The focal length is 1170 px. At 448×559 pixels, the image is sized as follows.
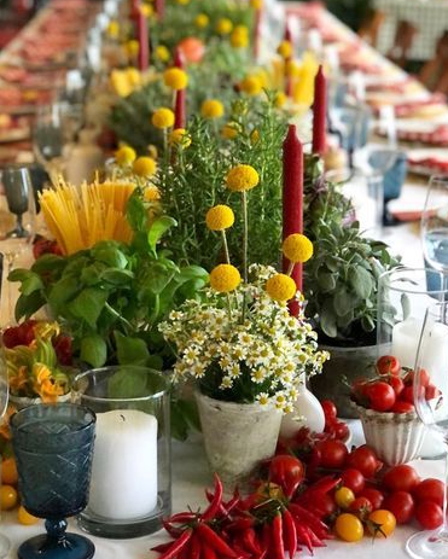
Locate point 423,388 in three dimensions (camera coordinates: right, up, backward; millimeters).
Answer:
(216, -118, -1267)

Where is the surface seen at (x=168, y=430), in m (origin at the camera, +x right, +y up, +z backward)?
(-0.07, -0.18, -1.39)

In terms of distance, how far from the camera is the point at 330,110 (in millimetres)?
3376

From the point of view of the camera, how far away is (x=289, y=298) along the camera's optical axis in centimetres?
133

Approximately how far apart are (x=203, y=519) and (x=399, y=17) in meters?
9.12

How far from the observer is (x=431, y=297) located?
5.08ft

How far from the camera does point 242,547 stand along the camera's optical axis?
1.31 meters

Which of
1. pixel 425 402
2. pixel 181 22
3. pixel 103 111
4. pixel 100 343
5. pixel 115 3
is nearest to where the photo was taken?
pixel 425 402

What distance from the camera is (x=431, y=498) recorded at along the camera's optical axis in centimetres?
139

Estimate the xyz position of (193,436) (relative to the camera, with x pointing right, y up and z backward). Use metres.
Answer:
(-0.04, -0.22, -1.64)

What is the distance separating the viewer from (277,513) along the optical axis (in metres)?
1.32

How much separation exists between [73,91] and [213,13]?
148 centimetres

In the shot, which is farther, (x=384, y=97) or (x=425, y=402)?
(x=384, y=97)

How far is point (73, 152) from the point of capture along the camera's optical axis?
3014mm

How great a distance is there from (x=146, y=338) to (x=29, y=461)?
34 cm

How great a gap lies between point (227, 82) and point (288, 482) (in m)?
1.85

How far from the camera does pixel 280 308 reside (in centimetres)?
138

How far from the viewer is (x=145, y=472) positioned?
136 centimetres

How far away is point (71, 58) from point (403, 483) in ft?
12.9

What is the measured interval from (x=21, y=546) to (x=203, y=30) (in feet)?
10.7

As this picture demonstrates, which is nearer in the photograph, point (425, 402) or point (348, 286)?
point (425, 402)

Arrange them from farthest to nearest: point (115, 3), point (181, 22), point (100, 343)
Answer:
1. point (115, 3)
2. point (181, 22)
3. point (100, 343)

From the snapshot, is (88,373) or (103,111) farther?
(103,111)
